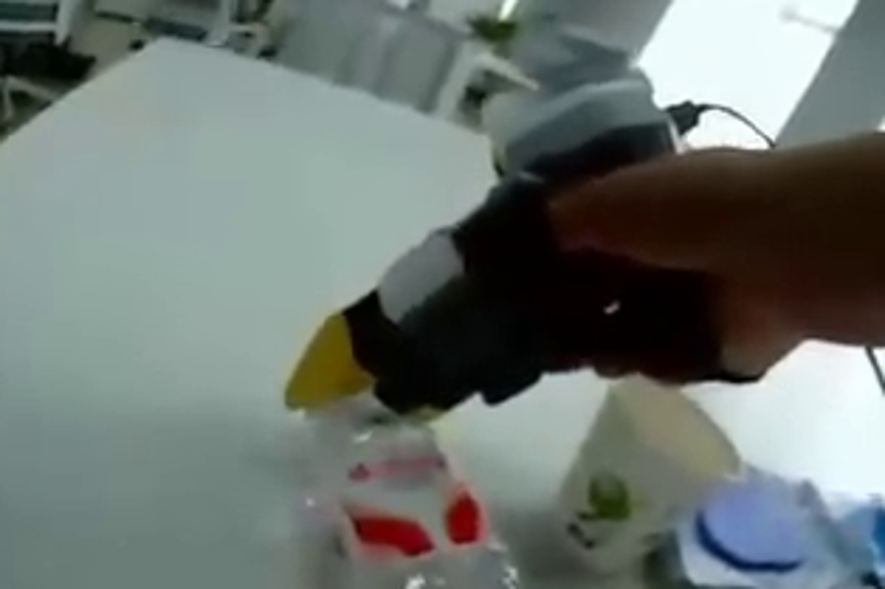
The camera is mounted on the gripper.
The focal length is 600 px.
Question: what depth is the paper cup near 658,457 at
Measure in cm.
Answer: 24.3 cm

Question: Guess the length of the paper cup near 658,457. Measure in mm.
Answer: 87 mm

